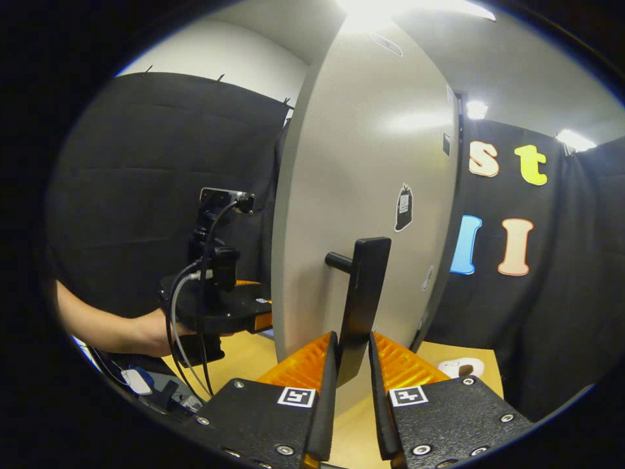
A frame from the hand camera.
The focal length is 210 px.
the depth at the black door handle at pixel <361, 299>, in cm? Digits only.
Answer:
11.6
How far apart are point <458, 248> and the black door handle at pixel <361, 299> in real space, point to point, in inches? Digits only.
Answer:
34.7
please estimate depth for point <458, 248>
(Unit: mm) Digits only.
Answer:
755
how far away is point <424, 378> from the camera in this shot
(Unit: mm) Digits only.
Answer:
67
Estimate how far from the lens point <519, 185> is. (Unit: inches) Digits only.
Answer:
23.8
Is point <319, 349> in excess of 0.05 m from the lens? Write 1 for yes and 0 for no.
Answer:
1
